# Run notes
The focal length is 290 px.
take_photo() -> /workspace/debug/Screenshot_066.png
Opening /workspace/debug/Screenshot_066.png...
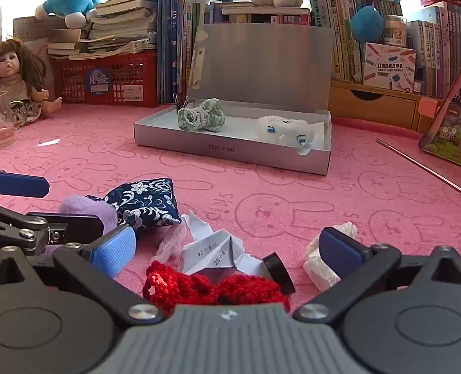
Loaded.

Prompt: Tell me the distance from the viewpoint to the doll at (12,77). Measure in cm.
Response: 52.6 centimetres

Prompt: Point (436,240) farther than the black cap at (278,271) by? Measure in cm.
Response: 5.4 centimetres

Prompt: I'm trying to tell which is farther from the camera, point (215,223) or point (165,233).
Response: point (215,223)

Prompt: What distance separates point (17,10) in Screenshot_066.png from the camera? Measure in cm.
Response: 56.0 centimetres

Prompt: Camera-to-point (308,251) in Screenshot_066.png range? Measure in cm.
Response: 22.9 centimetres

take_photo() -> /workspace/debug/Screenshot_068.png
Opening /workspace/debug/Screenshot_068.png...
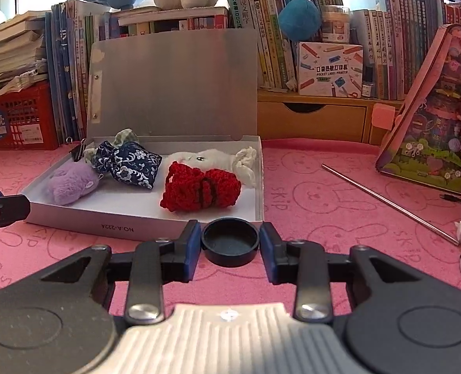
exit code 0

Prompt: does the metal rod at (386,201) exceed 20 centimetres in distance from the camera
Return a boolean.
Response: true

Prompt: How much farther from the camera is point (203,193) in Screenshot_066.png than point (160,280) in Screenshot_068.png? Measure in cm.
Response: 25.2 centimetres

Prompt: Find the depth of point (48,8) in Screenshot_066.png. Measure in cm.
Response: 59.5 centimetres

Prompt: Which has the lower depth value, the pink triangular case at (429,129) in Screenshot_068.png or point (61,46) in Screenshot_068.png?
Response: the pink triangular case at (429,129) in Screenshot_068.png

